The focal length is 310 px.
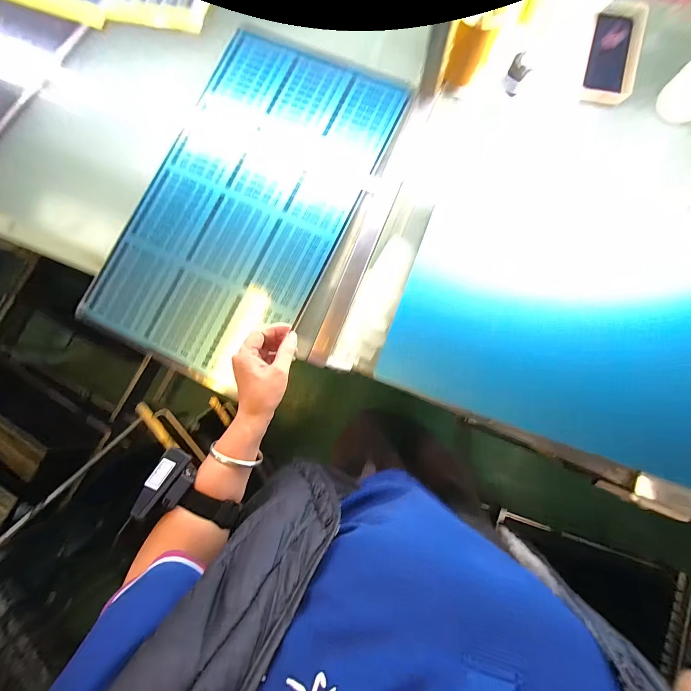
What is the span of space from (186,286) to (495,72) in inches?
24.50

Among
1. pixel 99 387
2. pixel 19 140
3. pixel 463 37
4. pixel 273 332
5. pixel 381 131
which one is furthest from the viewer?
pixel 99 387

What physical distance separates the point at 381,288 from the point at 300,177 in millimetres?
241

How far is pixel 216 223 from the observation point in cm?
52.4

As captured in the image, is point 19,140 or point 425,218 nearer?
point 425,218

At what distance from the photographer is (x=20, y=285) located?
116.4cm

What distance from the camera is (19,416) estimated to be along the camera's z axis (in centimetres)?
109.2

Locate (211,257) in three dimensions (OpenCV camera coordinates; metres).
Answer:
(-0.221, -0.146, 0.515)

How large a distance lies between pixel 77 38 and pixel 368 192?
661 mm

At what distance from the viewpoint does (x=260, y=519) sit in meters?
0.246

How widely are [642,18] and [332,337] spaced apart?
0.723 meters

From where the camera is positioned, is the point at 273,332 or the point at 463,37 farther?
the point at 463,37

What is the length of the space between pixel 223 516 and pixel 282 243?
39.3 cm

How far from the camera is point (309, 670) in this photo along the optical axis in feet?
0.493

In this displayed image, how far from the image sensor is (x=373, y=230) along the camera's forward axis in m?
0.510

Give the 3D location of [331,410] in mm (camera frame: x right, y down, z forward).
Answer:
(-57, 271, 1308)

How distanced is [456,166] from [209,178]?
0.432 m

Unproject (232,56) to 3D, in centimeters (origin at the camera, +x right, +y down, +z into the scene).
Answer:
(-20.3, -52.1, 56.4)

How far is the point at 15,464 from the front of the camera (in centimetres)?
86.7

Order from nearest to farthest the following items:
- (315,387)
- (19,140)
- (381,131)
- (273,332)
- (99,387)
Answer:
(273,332) < (381,131) < (19,140) < (315,387) < (99,387)

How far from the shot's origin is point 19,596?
27.30 inches

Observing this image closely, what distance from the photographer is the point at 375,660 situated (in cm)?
15.3
